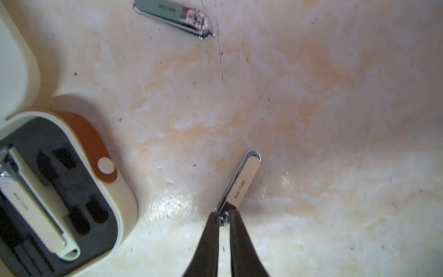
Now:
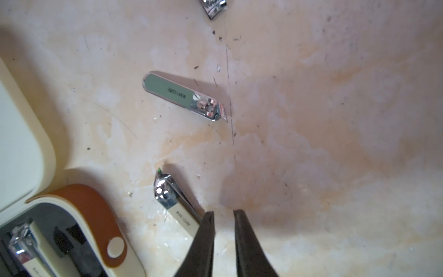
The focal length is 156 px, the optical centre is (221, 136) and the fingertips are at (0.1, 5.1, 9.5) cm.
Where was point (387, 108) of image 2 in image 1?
[350, 26]
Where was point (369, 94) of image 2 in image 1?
[335, 15]
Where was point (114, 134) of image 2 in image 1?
[102, 58]
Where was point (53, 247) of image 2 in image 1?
[36, 174]
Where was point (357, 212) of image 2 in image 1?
[330, 120]
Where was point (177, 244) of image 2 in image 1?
[169, 167]
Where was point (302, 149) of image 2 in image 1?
[282, 65]
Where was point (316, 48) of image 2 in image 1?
out of view
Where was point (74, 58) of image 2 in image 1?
out of view
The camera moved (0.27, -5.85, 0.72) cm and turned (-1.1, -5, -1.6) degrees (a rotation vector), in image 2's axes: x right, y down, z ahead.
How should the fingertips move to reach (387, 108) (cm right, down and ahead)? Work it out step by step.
Same point in image 1: (350, 26)
Lens distortion: small
Corrected for the turn = (350, 26) rotated by (1.1, 5, 1.6) degrees = (380, 16)
Disparity in y = 16 - 108 = -92 px
Pixels from centre = 16 - 136 = -120 px
Depth = (focal length * move down - pixels from centre * move ahead) / disparity = (156 * (-5.85) - (-120) * 0.72) / (-92) = (-912.6 - (-86.4)) / (-92) = -826.2 / (-92) = 9.0 cm
Right of the camera ~ 9.7 cm
Down from the camera ~ -1.5 cm
From the fingertips = (right, down, depth) - fingertips = (9.7, -1.5, 9.0) - (0.1, 5.1, 9.5) = (9.6, -6.6, -0.5) cm
Between the fingers? no
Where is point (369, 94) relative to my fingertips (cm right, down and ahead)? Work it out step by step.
Same point in image 1: (335, 15)
Lens distortion: small
Corrected for the turn = (335, 15) rotated by (1.1, 5, 1.6) degrees = (363, 5)
Disparity in y = 5 - 94 = -89 px
Pixels from centre = 5 - 136 = -131 px
Depth = (focal length * move down - pixels from centre * move ahead) / disparity = (156 * (-5.85) - (-131) * 0.72) / (-89) = (-912.6 - (-94.32)) / (-89) = -818.28 / (-89) = 9.2 cm
Right of the camera ~ 8.8 cm
Down from the camera ~ -2.3 cm
From the fingertips = (right, down, depth) - fingertips = (8.8, -2.3, 9.2) - (0.1, 5.1, 9.5) = (8.7, -7.4, -0.3) cm
Between the fingers? no
